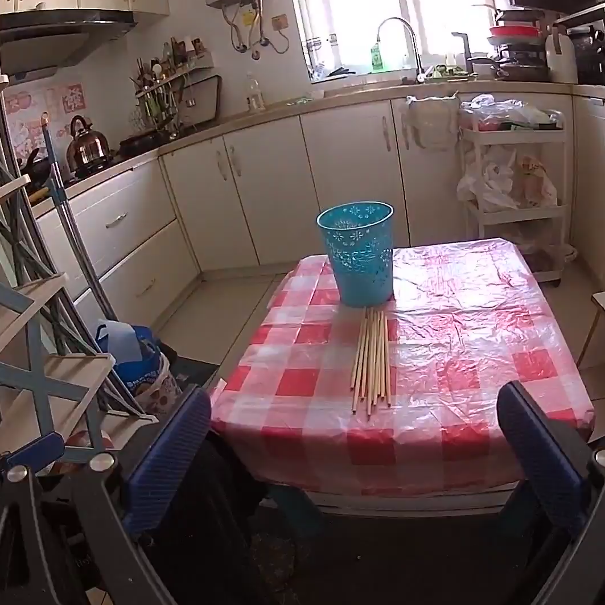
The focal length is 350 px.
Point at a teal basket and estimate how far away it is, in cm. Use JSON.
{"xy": [355, 231], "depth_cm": 53.6}
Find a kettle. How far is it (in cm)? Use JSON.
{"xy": [87, 154], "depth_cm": 122.2}
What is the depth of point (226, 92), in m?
1.700
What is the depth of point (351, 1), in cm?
137.5
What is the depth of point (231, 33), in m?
1.492
